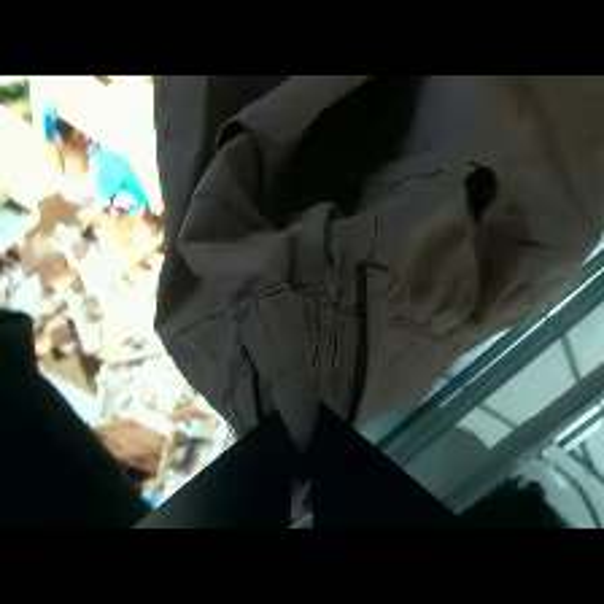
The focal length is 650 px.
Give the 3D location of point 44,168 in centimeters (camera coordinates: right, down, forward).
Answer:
(-14.4, -8.7, 39.3)

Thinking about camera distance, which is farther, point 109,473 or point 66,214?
point 66,214

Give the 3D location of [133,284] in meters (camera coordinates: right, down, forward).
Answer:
(-0.098, -0.019, 0.428)

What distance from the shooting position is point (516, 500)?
509 mm

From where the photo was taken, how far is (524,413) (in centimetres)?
47.2

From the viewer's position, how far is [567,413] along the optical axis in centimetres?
47.1

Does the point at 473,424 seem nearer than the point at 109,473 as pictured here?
No

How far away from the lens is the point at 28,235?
0.413 m

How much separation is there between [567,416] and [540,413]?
0.020m

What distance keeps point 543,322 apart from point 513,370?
0.041 metres

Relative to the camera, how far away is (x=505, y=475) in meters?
0.497

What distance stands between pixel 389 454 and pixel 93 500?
0.376 m

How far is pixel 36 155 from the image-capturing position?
389 mm

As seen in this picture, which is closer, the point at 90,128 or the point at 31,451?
the point at 31,451

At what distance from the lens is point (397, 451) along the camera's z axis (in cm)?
49.0

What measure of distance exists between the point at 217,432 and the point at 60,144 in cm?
23.0

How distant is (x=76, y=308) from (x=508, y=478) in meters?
0.344

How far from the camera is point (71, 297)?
43.4 centimetres

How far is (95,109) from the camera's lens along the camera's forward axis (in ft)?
1.250

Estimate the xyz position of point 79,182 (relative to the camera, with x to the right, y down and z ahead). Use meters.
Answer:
(-0.124, -0.080, 0.396)

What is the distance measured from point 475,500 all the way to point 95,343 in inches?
12.32
